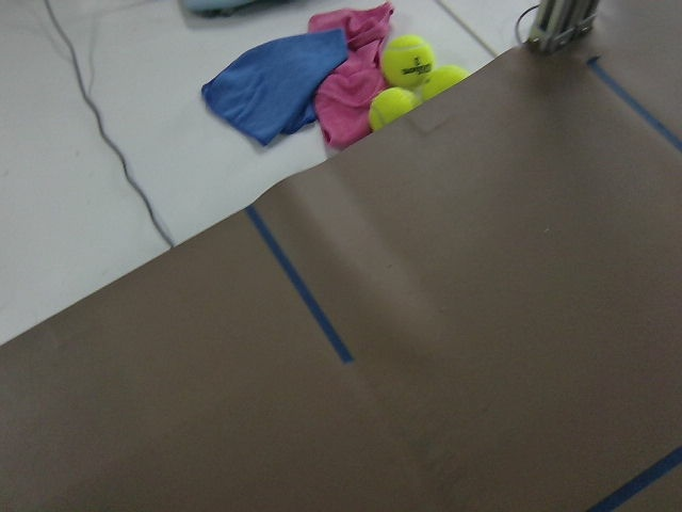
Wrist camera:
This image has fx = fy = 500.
Question: the spot at pixel 618,415 vs the spot at pixel 361,209, which is further away
(A) the spot at pixel 618,415 (B) the spot at pixel 361,209
Answer: (B) the spot at pixel 361,209

Question: Check if the spot at pixel 6,289 is closer to camera than the spot at pixel 529,392.
(A) Yes (B) No
Answer: (B) No

Question: Which is closer: the spot at pixel 204,292, the spot at pixel 447,25?
(A) the spot at pixel 204,292 (B) the spot at pixel 447,25
Answer: (A) the spot at pixel 204,292

Question: The spot at pixel 204,292 and the spot at pixel 361,209: distance?
(A) 35.1 centimeters (B) 69.7 centimeters (C) 17.7 centimeters (D) 8.9 centimeters
Answer: (C) 17.7 centimeters

Question: Give me the depth of the spot at pixel 528,260.
(A) 74.7 centimeters (B) 46.7 centimeters
Answer: (B) 46.7 centimeters

Question: how far the spot at pixel 528,260 from the spot at pixel 447,25
(A) 82.0 centimeters (B) 43.4 centimeters
Answer: (B) 43.4 centimeters

